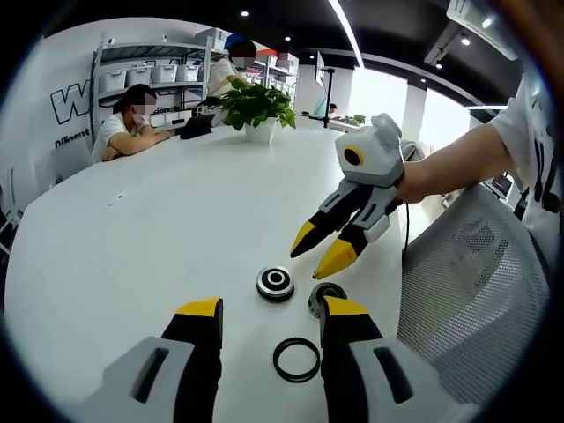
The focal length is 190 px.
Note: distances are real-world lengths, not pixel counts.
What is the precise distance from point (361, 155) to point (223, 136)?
924 millimetres

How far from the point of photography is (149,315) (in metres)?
0.147

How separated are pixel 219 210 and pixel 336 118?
424.2 cm

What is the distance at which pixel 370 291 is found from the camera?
21.2 cm

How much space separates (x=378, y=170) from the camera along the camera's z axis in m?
0.180

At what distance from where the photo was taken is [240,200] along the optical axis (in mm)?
368

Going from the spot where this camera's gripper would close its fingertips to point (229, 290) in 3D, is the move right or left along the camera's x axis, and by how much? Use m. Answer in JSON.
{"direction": "left", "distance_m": 0.062}

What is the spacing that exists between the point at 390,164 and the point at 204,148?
722 millimetres

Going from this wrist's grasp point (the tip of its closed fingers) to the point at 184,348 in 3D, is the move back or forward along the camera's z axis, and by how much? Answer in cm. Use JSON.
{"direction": "back", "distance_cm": 6.5}

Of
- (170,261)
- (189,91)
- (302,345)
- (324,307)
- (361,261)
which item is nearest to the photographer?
(324,307)

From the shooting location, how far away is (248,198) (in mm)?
379

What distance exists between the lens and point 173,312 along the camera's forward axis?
16.0cm

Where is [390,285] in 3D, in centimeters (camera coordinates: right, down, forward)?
(15.9, 10.0, 22.0)

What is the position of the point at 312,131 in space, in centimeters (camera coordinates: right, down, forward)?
(25.5, -65.9, 135.5)

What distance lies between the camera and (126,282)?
0.566ft

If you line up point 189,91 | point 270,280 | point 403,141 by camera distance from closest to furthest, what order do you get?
point 270,280 < point 403,141 < point 189,91

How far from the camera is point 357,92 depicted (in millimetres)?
4042

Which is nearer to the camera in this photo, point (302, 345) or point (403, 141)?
point (302, 345)

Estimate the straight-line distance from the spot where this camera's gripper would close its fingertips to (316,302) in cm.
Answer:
8.0

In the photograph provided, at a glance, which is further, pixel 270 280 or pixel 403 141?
pixel 403 141

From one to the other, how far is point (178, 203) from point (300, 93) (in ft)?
18.083

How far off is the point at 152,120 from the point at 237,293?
102.27 inches

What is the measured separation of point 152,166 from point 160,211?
321 mm

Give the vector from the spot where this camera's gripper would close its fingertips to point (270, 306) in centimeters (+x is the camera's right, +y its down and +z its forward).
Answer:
(-1.4, 4.1, 7.3)

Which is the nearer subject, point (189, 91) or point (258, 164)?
point (258, 164)

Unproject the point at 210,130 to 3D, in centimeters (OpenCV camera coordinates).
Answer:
(-43.4, -52.5, 102.1)

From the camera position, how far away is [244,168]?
0.522 metres
